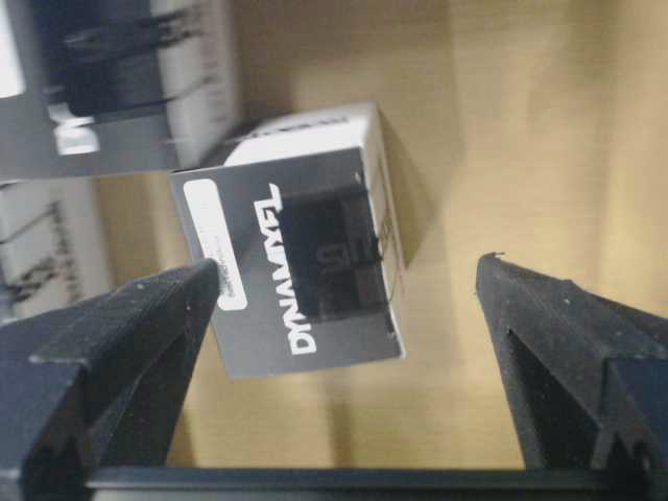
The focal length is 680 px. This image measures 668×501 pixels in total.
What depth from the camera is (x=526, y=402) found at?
12.6 centimetres

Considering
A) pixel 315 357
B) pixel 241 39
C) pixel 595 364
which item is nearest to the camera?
pixel 595 364

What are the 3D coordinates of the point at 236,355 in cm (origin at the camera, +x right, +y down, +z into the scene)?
(-2.5, 2.5, 17.8)

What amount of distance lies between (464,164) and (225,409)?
125 mm

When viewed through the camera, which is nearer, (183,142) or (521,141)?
(183,142)

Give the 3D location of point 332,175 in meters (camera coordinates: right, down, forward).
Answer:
(0.001, -0.019, 0.156)

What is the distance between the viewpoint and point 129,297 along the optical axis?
11.8 centimetres

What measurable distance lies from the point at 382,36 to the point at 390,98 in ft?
0.06

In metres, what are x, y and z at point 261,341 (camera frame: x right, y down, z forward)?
(-0.018, 0.021, 0.176)

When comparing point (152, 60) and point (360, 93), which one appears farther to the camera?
point (360, 93)

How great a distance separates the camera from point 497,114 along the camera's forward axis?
0.658 ft

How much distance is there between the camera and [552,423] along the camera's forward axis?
120 millimetres

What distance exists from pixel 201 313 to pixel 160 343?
0.079 feet

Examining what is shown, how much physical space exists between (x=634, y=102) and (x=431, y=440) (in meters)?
0.13

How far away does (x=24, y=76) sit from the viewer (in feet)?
0.51

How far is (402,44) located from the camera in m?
0.20

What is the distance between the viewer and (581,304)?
11.4 centimetres

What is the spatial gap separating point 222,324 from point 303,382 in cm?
7.8

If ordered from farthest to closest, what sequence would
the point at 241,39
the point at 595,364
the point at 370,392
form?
1. the point at 370,392
2. the point at 241,39
3. the point at 595,364

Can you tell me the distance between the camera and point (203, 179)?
15.8cm

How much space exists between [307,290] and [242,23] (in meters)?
0.09

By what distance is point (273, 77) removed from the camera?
0.20m

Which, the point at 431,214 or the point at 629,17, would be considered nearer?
the point at 629,17
